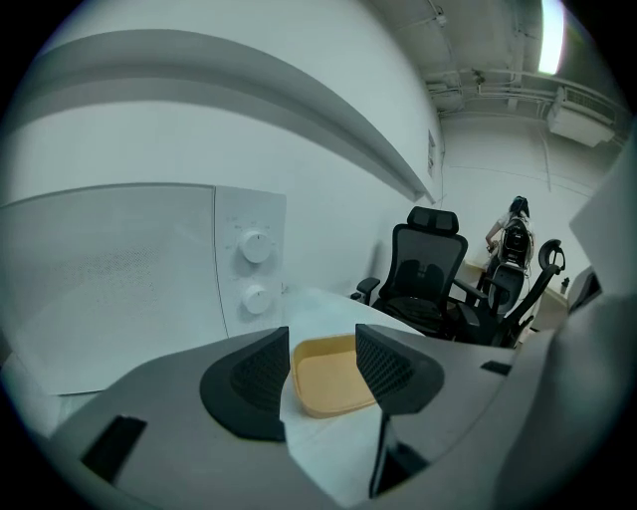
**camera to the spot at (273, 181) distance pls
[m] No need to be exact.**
About 0.53 meters from the camera.

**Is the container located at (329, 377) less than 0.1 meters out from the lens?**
no

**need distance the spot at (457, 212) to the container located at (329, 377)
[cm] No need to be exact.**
It's about 271 centimeters.

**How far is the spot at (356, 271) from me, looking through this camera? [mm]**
Approximately 1085 millimeters.

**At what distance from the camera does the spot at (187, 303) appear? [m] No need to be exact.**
0.14 meters or so.

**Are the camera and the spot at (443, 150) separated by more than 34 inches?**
yes

